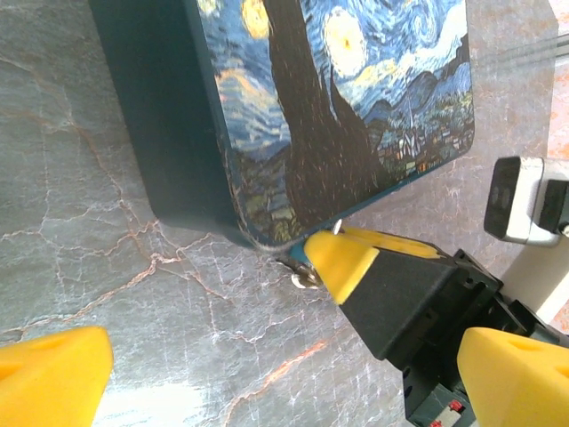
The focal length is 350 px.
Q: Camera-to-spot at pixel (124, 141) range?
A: Around 14.9cm.
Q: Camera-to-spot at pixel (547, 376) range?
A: Around 6.5cm.
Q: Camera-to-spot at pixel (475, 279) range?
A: Around 16.1cm.
